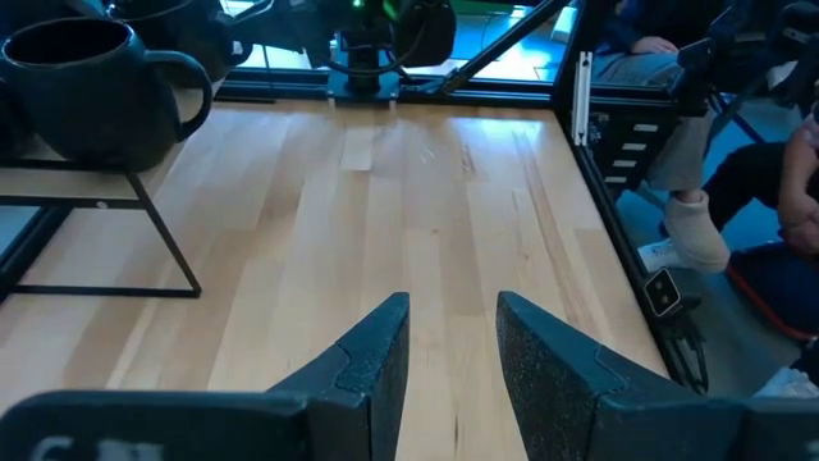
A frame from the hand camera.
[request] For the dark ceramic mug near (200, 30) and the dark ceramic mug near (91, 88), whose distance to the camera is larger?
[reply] the dark ceramic mug near (200, 30)
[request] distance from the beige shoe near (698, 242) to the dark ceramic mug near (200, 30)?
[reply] 1332 mm
